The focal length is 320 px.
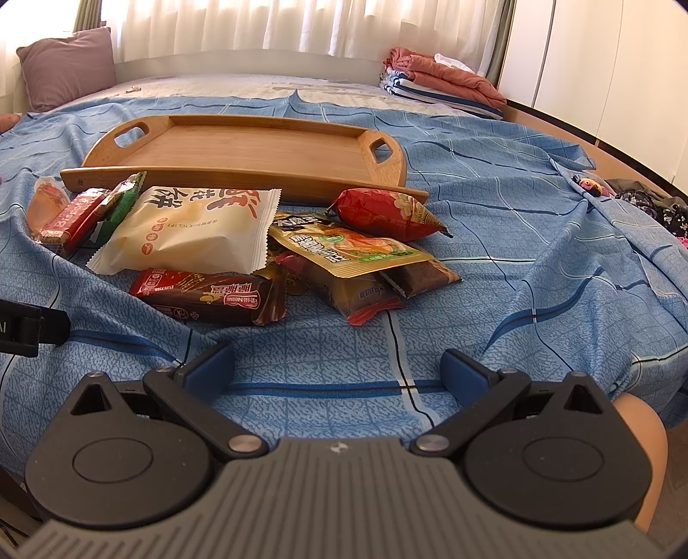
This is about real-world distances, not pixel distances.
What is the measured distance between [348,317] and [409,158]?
0.343m

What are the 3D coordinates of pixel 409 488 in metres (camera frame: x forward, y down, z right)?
(0.044, 0.036, 0.011)

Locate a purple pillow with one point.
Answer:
(64, 64)

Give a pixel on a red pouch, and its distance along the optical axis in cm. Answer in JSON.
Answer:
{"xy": [387, 212], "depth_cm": 21.9}

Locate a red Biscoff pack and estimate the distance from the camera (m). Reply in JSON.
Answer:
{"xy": [69, 217], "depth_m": 0.170}

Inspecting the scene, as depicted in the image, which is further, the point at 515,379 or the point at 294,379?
the point at 294,379

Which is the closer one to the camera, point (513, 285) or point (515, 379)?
point (515, 379)

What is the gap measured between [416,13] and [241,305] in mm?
1883

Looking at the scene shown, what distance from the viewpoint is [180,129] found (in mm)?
410

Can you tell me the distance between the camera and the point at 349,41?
1333mm

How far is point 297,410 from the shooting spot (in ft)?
0.404

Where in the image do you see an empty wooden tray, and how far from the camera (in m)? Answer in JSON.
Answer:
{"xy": [241, 145], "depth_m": 0.366}

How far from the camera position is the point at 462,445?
0.055 meters

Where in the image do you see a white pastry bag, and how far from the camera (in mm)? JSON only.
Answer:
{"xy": [188, 232], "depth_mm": 167}

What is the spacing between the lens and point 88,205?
18.4 cm

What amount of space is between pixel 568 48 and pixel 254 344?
4.836ft

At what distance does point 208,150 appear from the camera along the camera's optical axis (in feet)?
1.113

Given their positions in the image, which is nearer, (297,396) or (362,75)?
(297,396)

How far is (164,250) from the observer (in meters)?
0.155

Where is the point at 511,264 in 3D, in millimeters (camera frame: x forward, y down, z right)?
(243, -8, 144)

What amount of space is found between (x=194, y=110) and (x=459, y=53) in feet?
5.295

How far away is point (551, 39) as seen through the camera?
0.854 meters

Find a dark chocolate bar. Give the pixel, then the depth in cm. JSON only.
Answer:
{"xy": [206, 295], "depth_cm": 15.2}
